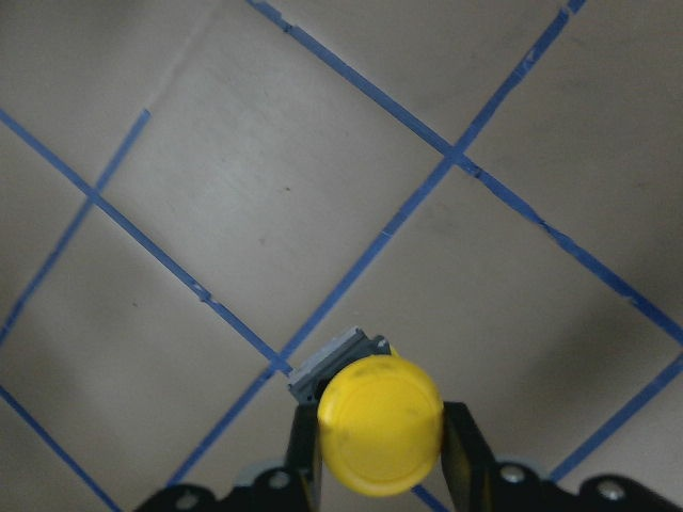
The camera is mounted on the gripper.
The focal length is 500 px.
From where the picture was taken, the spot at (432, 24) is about 39.4 cm away.
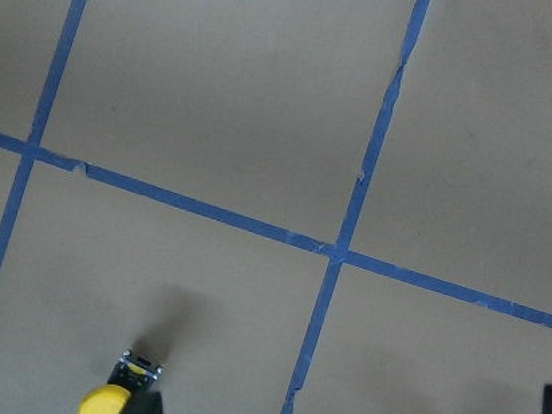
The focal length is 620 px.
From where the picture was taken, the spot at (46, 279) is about 47.1 cm away.
